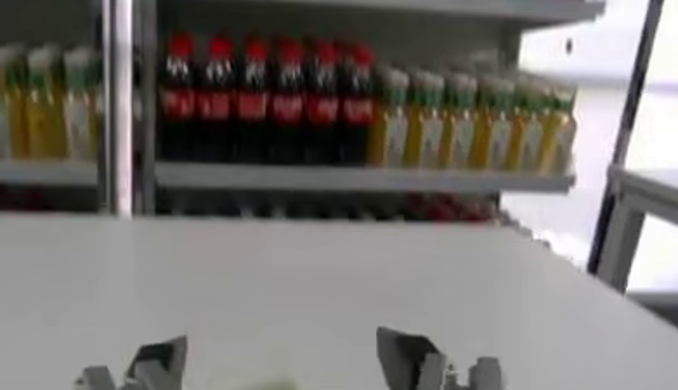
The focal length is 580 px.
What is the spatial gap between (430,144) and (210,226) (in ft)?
2.357

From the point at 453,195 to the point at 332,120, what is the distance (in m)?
0.445

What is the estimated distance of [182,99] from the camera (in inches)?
42.70

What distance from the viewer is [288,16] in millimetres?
1400

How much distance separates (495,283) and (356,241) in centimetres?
14.0

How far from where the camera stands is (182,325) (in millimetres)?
398

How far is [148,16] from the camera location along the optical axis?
0.994 m

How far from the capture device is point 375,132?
1.207 m

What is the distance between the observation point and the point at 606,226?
4.112ft

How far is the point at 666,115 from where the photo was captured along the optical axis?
1973 mm

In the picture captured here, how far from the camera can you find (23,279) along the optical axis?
430 millimetres

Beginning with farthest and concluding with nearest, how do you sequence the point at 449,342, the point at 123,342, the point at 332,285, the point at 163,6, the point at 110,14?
the point at 163,6, the point at 110,14, the point at 332,285, the point at 449,342, the point at 123,342

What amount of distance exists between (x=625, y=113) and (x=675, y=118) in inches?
37.60

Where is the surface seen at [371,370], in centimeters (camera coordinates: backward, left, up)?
(-37.7, -2.1, -11.5)

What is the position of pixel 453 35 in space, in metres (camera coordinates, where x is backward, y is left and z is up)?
(-1.535, -0.286, 0.405)

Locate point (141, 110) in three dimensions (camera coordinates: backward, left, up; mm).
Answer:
(-1000, 353, 151)

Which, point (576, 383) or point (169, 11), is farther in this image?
point (169, 11)

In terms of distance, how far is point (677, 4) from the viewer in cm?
186.0

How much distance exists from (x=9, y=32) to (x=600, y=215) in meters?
1.371

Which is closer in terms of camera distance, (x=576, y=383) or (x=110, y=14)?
(x=576, y=383)

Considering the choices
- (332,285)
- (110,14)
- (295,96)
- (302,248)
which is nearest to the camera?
(332,285)

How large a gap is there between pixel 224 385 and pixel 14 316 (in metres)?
0.167

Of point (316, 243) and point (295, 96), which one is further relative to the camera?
point (295, 96)
